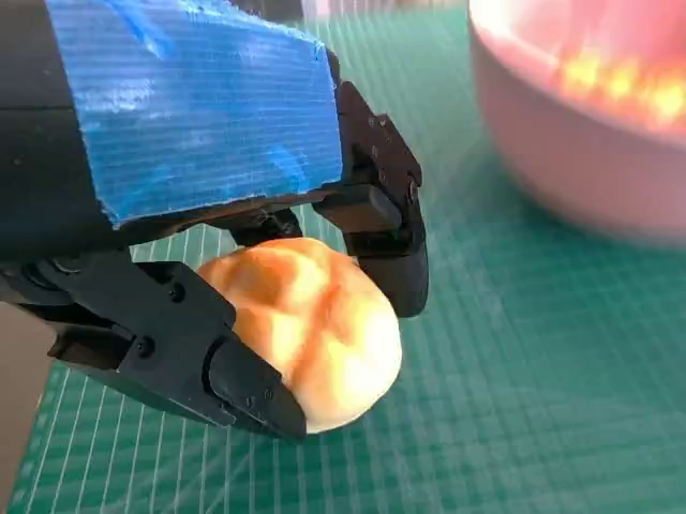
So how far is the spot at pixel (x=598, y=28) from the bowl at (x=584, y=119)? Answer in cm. 15.5 centimeters
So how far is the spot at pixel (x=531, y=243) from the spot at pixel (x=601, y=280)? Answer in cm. 3.6 centimeters
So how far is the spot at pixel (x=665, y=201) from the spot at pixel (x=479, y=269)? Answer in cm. 8.0 centimeters
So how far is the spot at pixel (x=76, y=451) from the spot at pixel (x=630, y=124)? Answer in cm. 23.8 centimeters
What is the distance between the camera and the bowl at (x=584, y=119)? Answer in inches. 5.6 inches
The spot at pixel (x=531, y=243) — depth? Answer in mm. 216 millimeters
